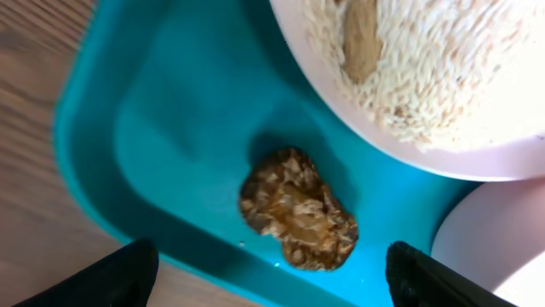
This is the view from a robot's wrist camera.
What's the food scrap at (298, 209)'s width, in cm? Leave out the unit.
3
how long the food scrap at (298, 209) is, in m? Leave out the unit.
0.06
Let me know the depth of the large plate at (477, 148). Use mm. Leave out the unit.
118
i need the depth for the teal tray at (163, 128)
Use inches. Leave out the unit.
5
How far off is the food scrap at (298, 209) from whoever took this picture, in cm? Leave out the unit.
11
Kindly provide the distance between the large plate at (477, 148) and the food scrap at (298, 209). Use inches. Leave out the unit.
3
